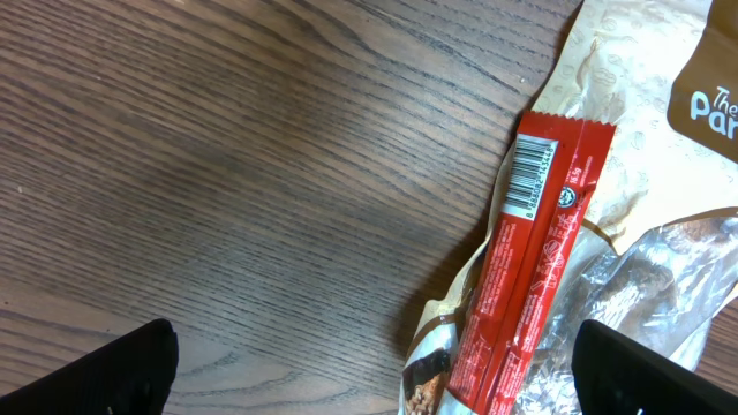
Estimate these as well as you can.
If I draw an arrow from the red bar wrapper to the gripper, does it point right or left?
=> left
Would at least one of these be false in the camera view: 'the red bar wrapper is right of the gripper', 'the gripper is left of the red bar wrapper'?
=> no
